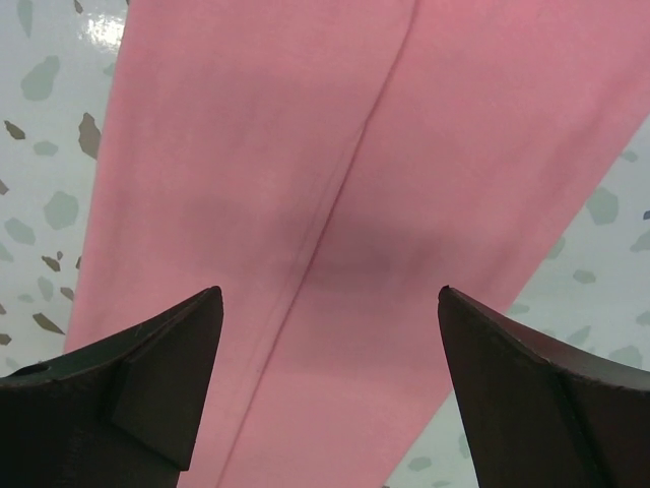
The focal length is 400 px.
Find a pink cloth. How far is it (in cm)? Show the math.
Location: (328, 160)
Edges: (85, 244), (551, 244)
Size in pixels = 551 − 85 = 466 px
Physical size ≈ 22.8 cm
Depth = focal length × physical size / size in pixels = 400 × 22.8 / 466 = 19.6 cm
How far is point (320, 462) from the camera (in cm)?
23.8
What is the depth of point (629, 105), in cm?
16.7
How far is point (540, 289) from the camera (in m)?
0.197
